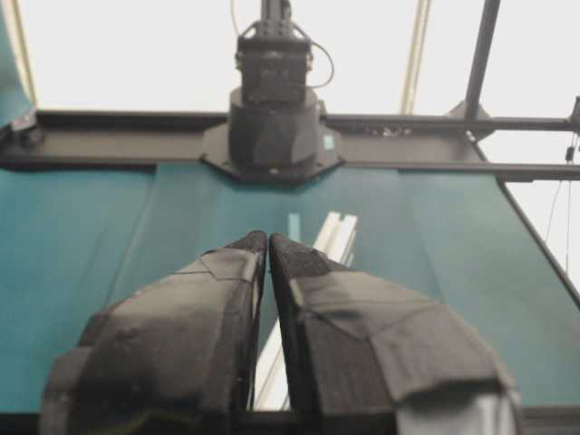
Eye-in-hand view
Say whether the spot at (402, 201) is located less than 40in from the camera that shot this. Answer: yes
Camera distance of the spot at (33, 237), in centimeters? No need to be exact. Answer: Roughly 69cm from the viewpoint.
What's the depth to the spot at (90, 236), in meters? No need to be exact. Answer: It's roughly 0.70m from the lens.
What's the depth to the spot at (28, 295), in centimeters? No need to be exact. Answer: Approximately 59cm.
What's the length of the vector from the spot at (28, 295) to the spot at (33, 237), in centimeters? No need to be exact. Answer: ~12cm
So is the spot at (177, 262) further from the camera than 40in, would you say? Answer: no
